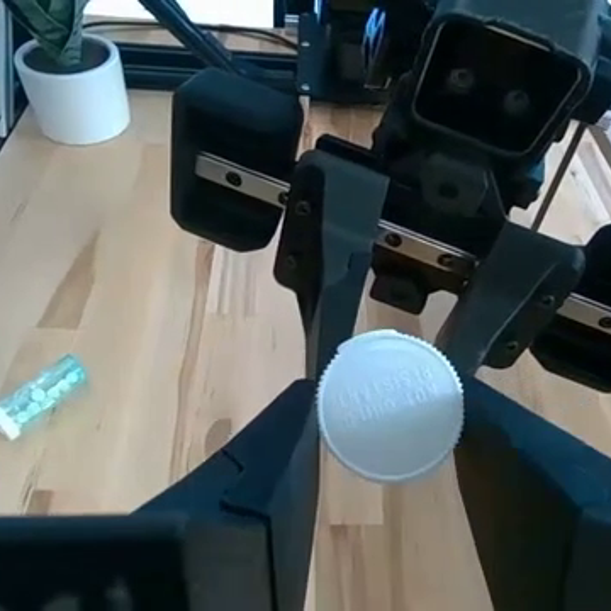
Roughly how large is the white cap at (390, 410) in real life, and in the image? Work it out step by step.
Physical size ~ 2.6 cm
Edges: (390, 330), (390, 482)
Size in the image = 482 - 330 = 152 px
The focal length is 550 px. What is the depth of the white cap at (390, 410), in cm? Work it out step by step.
Distance = focal length * physical size / size in the image = 550 * 2.6 / 152 = 9.4 cm
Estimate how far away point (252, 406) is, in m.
0.392
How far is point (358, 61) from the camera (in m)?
0.634
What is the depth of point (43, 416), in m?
0.371
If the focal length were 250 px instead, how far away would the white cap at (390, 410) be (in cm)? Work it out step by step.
Distance = focal length * physical size / size in the image = 250 * 2.6 / 152 = 4.3 cm
